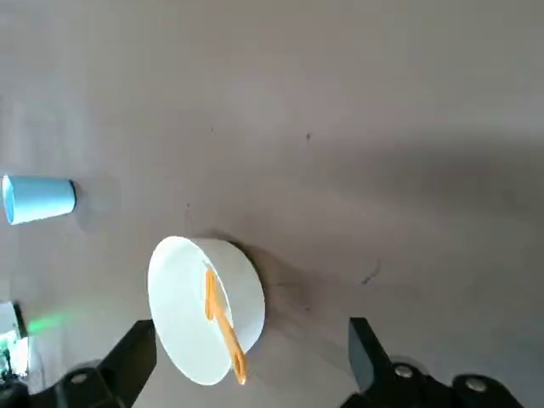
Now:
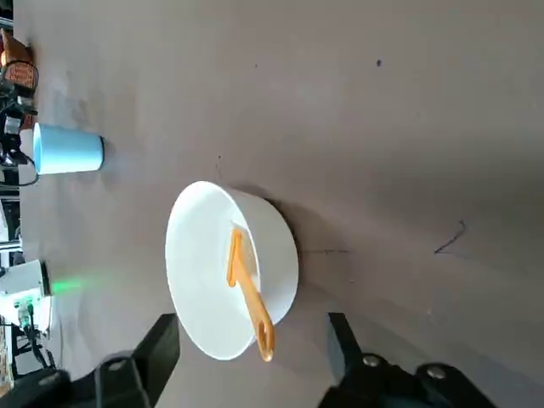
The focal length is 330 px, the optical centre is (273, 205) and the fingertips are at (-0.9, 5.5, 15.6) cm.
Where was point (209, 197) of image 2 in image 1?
[182, 249]
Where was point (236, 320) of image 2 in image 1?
[216, 350]
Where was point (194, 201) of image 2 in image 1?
[169, 253]
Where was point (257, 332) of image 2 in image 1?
[233, 361]
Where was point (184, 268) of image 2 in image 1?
[167, 307]
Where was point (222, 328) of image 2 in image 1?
[204, 358]
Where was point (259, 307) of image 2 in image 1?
[232, 339]
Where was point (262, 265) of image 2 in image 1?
[232, 305]
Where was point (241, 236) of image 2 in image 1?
[213, 278]
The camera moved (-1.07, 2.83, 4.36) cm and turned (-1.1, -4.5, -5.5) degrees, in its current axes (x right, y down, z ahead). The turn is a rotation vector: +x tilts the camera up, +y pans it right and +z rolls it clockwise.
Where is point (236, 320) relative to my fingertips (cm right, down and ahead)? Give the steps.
Same point in image 1: (216, 350)
Lens distortion: small, but the point shifts too little to triangulate reliably
Estimated depth ≈ 24.4 cm
Right of the camera = (x - centre x) * depth / focal length = (236 - 273) * 24.4 / 330 = -2.7 cm
Down from the camera = (y - centre y) * depth / focal length = (320 - 205) * 24.4 / 330 = 8.5 cm
Offset = (right, down, depth) - fingertips = (-2.7, 8.5, 24.4) - (-0.9, 5.5, 15.6) = (-1.8, 3.0, 8.8) cm
Between the fingers? no
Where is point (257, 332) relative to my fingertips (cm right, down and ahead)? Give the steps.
Same point in image 1: (233, 361)
Lens distortion: small
With the camera's turn undone = (233, 361) rotated by (1.1, 4.5, 5.5) degrees = (245, 349)
Shift in y = 349 - 332 = 17 px
Pixels from centre = 349 - 205 = 144 px
Depth = (focal length * move down - pixels from centre * move ahead) / shift = (330 * 2.83 - 144 * 4.36) / 17 = (933.9 - 627.84) / 17 = 306.06 / 17 = 18.0 cm
Right of the camera = (x - centre x) * depth / focal length = (257 - 273) * 18.0 / 330 = -0.9 cm
Down from the camera = (y - centre y) * depth / focal length = (332 - 205) * 18.0 / 330 = 6.9 cm
Offset = (right, down, depth) - fingertips = (-0.9, 6.9, 18.0) - (-0.9, 5.5, 15.6) = (0.0, 1.4, 2.4) cm
Between the fingers? no
